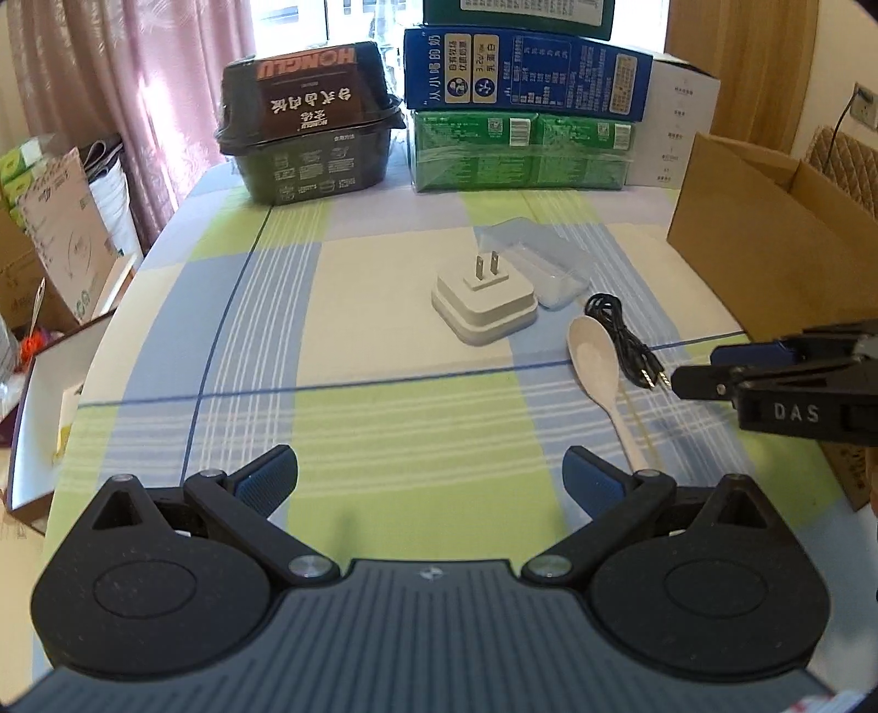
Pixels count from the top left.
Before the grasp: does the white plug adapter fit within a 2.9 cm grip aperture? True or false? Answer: false
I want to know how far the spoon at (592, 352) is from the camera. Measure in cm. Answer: 25.5 cm
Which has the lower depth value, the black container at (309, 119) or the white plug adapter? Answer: the white plug adapter
